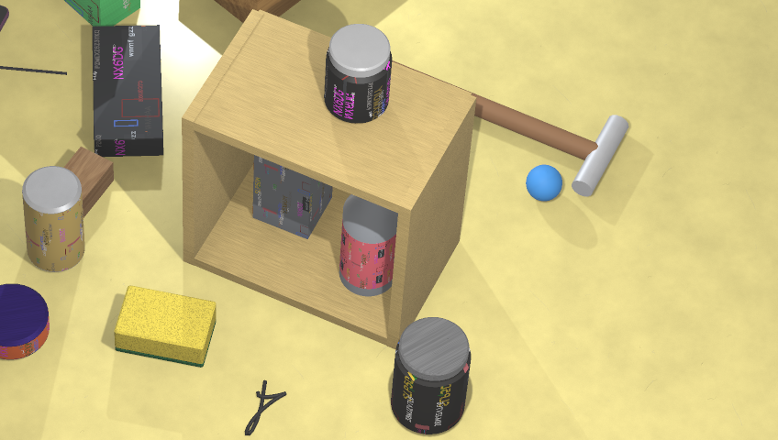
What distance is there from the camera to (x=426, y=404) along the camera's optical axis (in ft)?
10.79

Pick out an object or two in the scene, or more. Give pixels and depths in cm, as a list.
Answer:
- jar [358, 73]: 318.3 cm

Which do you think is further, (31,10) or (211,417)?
(31,10)

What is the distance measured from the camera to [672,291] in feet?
11.40

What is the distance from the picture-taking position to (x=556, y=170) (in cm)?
352.4

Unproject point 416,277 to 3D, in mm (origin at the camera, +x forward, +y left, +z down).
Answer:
(3353, -31, 64)

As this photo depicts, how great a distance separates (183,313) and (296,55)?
0.32 meters

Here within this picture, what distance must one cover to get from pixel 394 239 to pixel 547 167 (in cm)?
24.9

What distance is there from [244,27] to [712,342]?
25.33 inches

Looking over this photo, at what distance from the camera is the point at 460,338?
128.90 inches

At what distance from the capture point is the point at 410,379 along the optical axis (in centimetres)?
326.3

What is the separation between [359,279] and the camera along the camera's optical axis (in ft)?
11.18

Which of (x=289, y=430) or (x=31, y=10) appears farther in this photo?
(x=31, y=10)

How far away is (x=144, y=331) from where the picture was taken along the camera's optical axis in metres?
3.36

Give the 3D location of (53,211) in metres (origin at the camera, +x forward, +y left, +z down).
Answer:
(3.351, 0.372, -0.010)

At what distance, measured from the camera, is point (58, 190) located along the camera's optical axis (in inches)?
132.48

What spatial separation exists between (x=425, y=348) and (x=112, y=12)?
658mm
